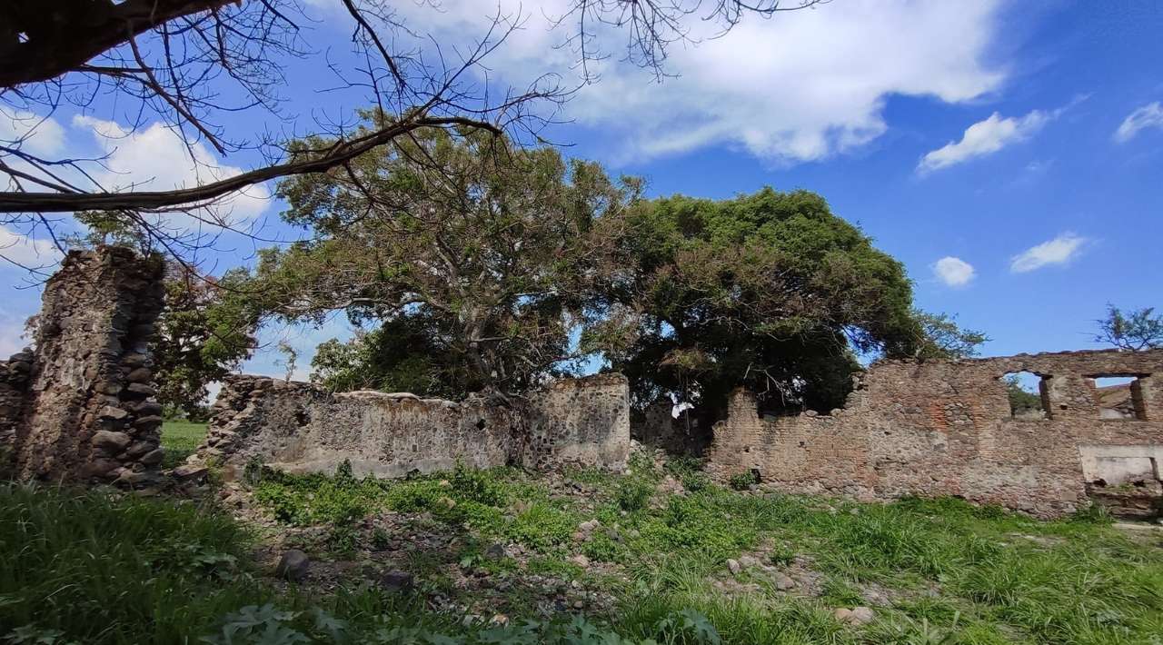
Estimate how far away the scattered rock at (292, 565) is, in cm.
427.7
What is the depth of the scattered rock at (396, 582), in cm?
419.1
